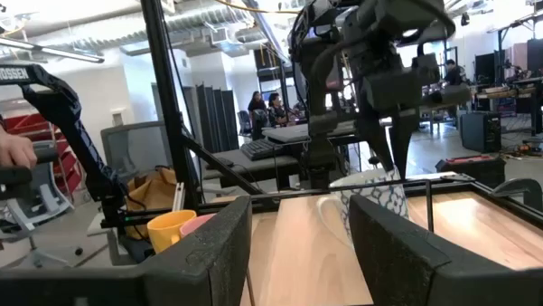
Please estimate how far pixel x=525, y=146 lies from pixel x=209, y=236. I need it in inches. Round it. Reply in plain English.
Straight-line distance, pixel x=525, y=146 to pixel x=209, y=236: 183 in.
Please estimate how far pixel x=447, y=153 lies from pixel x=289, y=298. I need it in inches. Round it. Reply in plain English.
Straight-line distance, pixel x=447, y=153 to pixel x=289, y=298: 156 in.
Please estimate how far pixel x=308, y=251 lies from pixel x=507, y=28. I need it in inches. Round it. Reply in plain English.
Straight-line distance, pixel x=308, y=251 to pixel x=507, y=28: 212 in.
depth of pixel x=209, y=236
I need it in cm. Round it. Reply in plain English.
Along the camera's viewing axis, pixel x=209, y=236 is 7 cm out.
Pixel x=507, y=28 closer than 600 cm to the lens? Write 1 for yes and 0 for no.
1
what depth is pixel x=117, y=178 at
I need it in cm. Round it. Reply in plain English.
Seen from the camera, pixel x=117, y=178 lies at a depth of 82 cm.
